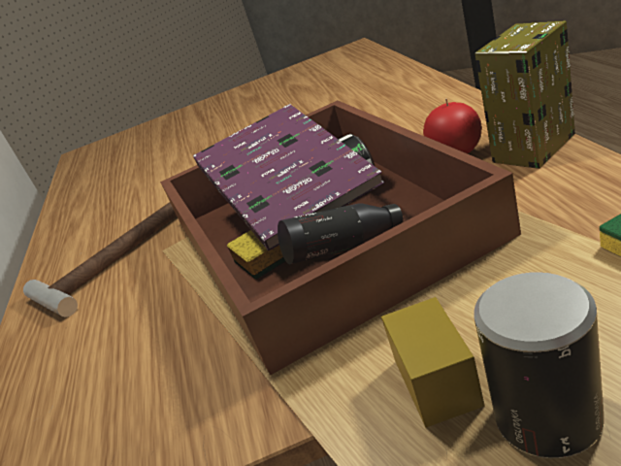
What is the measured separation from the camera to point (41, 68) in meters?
2.851

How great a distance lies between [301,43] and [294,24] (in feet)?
0.436

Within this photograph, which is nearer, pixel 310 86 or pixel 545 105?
pixel 545 105

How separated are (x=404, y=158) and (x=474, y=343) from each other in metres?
0.320

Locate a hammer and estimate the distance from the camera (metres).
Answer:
(94, 265), 0.827 metres

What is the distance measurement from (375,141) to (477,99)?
0.778 feet

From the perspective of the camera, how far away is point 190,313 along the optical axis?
68.9cm

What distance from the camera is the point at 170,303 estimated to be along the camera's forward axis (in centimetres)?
72.0

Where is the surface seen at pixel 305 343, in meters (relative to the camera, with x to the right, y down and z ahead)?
(-0.005, 0.105, 0.560)

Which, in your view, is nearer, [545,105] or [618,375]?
[618,375]

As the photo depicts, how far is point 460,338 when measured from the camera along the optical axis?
448 millimetres

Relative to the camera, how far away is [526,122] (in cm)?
69.9

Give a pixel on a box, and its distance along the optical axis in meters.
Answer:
[527, 93], 0.676 meters

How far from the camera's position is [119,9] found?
127.98 inches

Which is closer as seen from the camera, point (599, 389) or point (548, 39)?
point (599, 389)

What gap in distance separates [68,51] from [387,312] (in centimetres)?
290.1

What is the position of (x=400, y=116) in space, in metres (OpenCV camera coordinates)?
(0.151, -0.195, 0.991)

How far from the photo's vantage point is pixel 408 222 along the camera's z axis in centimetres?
56.6

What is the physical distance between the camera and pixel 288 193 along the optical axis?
2.256 ft
